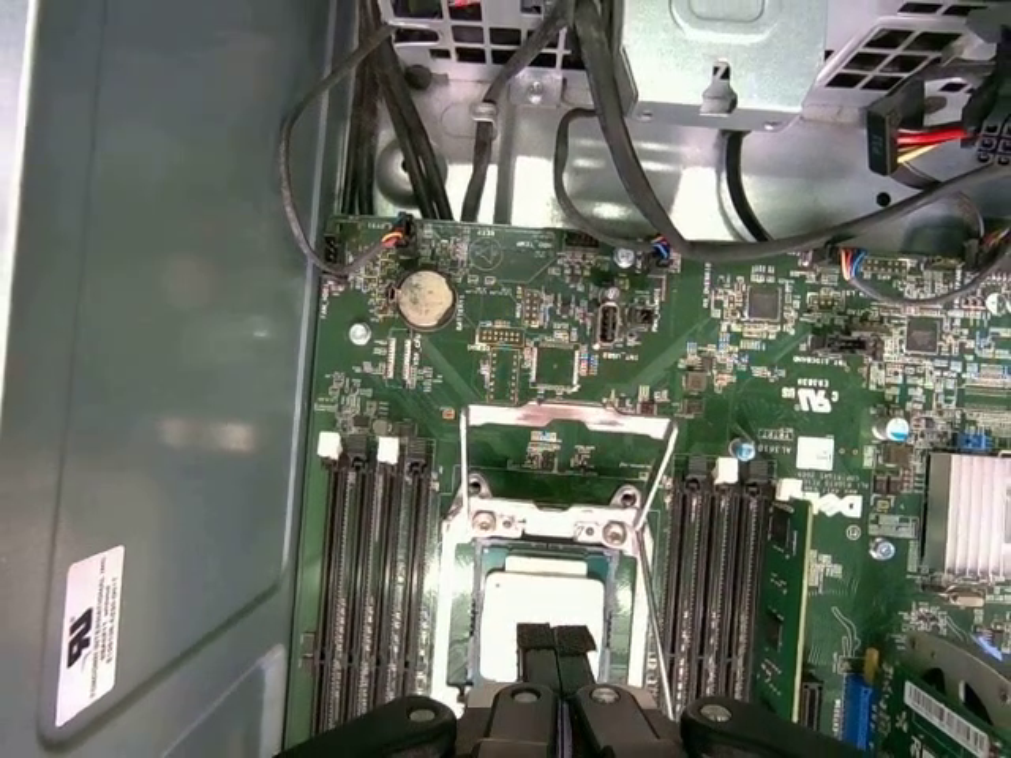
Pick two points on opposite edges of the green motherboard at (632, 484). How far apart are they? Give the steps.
True size ≈ 22.6 cm
Endpoints: (306, 481), (928, 487)
Apparent size = √((928 − 306)² + (487 − 481)²) = 622 px
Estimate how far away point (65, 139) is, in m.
0.102
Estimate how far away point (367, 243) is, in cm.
23.1
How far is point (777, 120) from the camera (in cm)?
15.2
